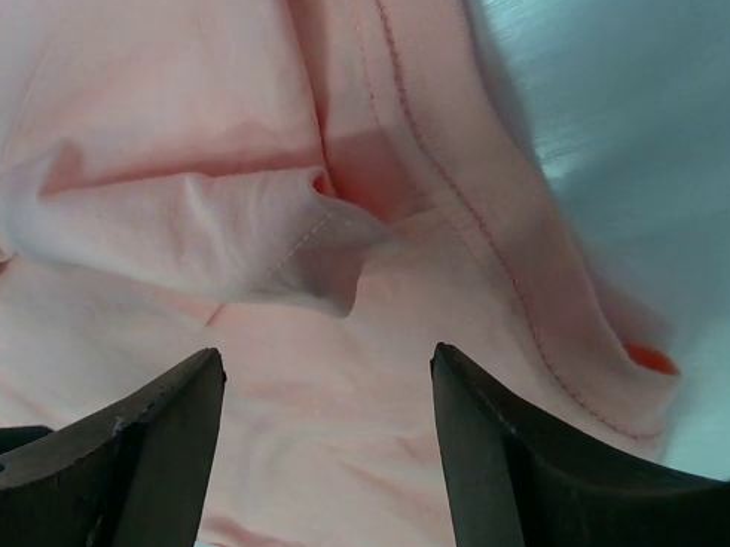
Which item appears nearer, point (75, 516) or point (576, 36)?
point (75, 516)

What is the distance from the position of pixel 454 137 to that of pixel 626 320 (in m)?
0.060

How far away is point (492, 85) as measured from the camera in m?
0.127

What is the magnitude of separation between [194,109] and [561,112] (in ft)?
0.333

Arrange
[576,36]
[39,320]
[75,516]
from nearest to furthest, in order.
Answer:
[75,516] < [576,36] < [39,320]

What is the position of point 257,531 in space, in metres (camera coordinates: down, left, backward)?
(0.149, 0.062, -0.334)

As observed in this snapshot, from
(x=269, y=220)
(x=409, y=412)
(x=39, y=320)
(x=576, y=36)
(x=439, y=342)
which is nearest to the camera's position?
(x=576, y=36)

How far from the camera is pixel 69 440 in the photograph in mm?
86

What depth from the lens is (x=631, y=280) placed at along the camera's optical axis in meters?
0.137

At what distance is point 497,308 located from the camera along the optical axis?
0.156m

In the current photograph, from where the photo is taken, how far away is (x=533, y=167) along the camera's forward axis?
5.24 inches

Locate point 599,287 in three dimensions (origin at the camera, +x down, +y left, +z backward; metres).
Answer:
(0.003, -0.056, -0.141)

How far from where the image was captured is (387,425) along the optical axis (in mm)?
213

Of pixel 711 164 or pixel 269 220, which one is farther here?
pixel 269 220

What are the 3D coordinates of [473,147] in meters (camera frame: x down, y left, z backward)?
(-0.029, -0.025, -0.136)

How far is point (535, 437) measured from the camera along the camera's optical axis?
0.290 feet

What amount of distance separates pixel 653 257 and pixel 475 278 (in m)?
0.043

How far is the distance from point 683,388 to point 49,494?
0.140 m

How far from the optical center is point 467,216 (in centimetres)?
14.5

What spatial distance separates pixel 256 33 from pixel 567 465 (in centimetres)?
12.0

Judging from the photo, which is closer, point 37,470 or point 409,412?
point 37,470

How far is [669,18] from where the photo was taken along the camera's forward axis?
4.15 inches

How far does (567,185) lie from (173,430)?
3.81 inches
